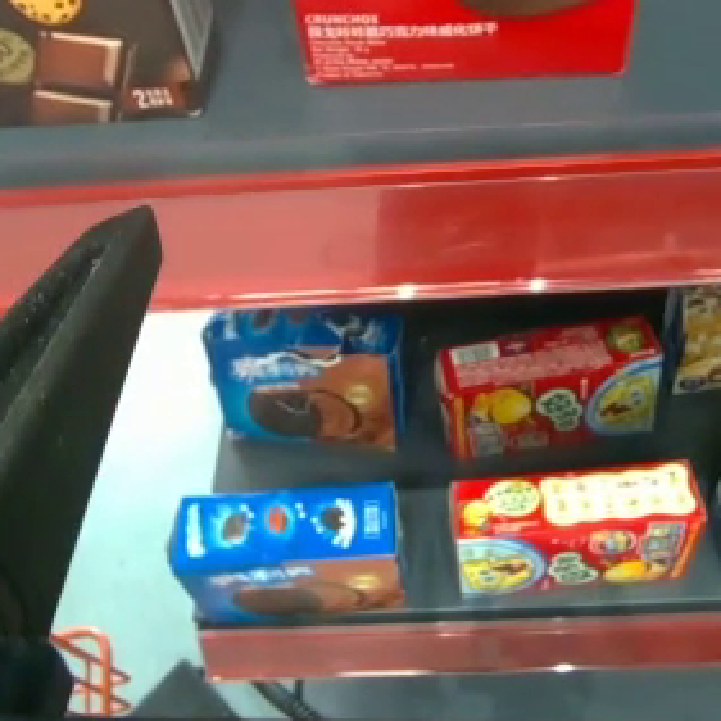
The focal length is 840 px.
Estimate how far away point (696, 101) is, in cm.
21.4
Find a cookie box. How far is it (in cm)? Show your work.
Location: (604, 524)
Edges: (454, 540), (704, 518)
Span in pixels = √((704 − 454)² + (540 − 518)²) = 251 px
Real span ≈ 12.9 cm
Depth = focal length × real span / span in pixels = 840 × 12.9 / 251 = 43.2 cm
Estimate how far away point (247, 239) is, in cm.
22.2
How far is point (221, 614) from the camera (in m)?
0.47
